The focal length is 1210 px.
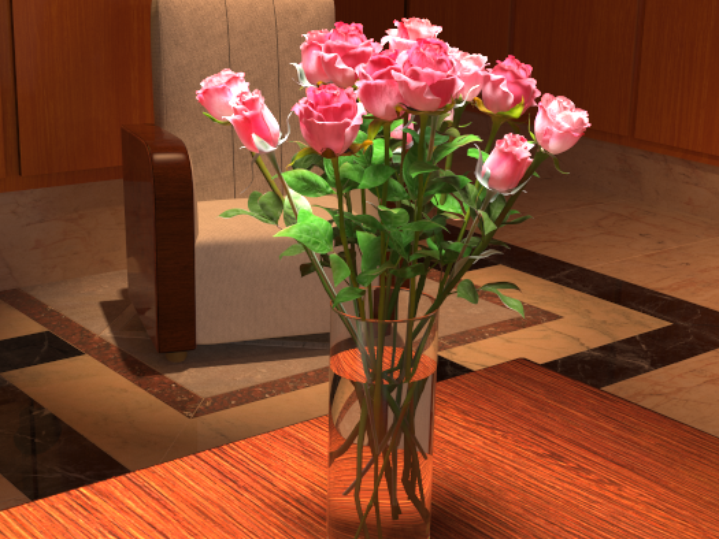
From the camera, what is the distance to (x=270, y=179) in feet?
4.41

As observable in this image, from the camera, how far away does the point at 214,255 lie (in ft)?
10.9

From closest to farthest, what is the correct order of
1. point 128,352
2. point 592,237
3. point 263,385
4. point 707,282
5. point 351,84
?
point 351,84 < point 263,385 < point 128,352 < point 707,282 < point 592,237

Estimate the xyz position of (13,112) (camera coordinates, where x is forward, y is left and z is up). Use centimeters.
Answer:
(386, 106, 48)

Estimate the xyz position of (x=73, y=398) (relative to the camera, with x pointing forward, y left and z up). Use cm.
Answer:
(317, 72, -33)

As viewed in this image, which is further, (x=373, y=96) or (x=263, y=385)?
(x=263, y=385)

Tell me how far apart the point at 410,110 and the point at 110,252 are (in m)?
3.19

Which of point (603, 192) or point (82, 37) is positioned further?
point (603, 192)

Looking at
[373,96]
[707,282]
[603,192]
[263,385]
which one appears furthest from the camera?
[603,192]

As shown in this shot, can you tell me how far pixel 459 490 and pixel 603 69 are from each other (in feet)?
13.8

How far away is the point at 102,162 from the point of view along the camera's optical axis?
406cm

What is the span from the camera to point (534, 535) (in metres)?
1.42

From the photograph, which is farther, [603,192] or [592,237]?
[603,192]

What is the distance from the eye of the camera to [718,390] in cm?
327

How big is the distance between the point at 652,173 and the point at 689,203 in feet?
0.78

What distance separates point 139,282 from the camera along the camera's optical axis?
3578 mm

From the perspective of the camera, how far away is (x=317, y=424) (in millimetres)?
1719

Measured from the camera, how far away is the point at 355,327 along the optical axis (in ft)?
4.21

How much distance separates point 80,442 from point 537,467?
160 centimetres

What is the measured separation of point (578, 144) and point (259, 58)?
2.44 metres

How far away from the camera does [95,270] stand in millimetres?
4182

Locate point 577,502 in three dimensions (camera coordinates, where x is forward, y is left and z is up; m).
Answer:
(1.50, -0.27, -0.29)

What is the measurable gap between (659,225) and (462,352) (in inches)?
72.3
